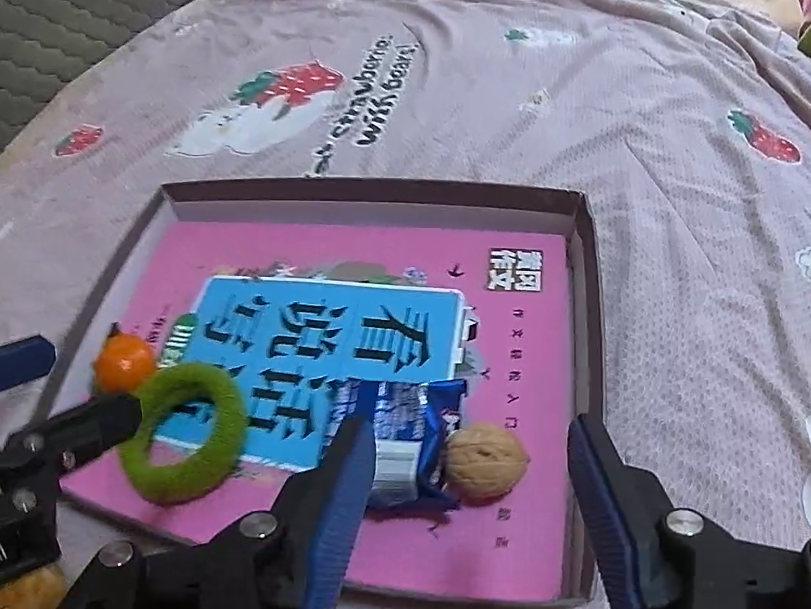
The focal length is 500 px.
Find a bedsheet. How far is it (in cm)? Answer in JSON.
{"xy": [799, 377], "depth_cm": 23.8}
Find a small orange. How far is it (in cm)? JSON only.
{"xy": [123, 362], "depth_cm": 22.0}
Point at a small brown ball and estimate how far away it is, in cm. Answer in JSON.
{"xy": [486, 459], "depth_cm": 19.5}
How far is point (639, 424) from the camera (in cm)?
23.1
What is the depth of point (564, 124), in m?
0.39
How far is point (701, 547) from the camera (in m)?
0.07
